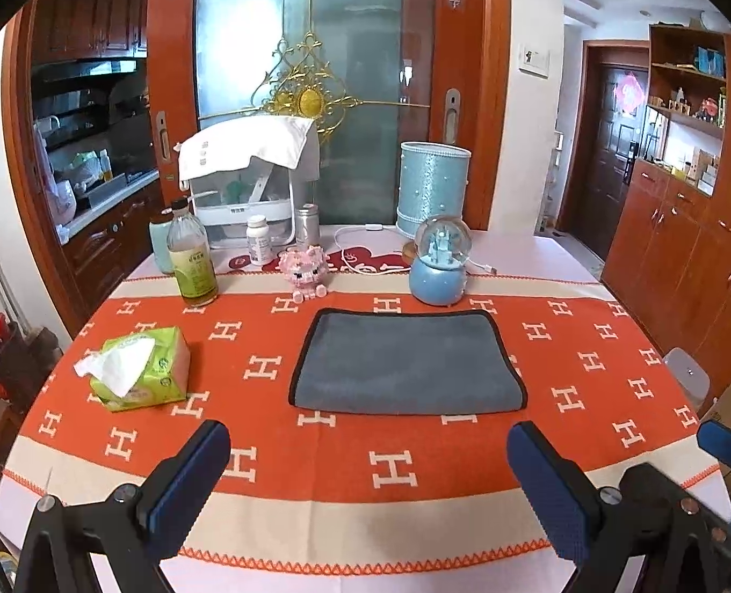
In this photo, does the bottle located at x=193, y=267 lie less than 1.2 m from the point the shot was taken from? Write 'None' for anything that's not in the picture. yes
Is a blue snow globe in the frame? yes
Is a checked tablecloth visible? no
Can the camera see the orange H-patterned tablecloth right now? yes
